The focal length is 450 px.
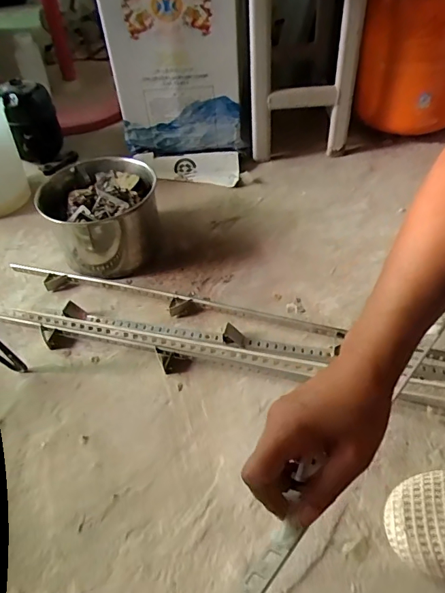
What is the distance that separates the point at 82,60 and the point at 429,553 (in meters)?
1.459

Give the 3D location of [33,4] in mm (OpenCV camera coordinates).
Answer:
(-654, -1012, 1567)

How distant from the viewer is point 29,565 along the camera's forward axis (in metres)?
0.474

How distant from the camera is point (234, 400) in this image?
0.603 m

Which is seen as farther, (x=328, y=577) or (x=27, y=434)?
(x=27, y=434)

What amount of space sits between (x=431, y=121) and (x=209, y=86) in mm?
466

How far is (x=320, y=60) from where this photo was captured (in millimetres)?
1051

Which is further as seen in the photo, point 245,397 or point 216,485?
point 245,397

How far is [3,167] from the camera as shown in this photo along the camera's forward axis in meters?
0.899

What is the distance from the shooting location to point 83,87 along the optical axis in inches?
46.28

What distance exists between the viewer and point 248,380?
613mm

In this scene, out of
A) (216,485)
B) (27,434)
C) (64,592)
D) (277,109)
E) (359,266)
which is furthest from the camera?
(277,109)

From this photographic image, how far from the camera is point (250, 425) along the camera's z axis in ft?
1.873

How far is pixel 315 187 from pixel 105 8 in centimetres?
49.5

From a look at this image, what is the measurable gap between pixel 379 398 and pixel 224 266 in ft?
1.552

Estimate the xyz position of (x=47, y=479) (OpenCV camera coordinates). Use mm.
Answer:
(-204, 213, 528)

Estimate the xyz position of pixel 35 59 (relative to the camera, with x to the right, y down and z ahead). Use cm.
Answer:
(-44.6, -56.6, 107.9)

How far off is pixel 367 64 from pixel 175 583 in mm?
936

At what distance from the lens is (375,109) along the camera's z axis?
3.212ft

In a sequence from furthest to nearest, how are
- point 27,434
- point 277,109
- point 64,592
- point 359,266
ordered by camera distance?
point 277,109
point 359,266
point 27,434
point 64,592

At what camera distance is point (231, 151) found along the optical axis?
3.197 feet

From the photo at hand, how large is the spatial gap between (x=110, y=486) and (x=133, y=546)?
0.236 ft

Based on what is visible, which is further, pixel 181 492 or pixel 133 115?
pixel 133 115
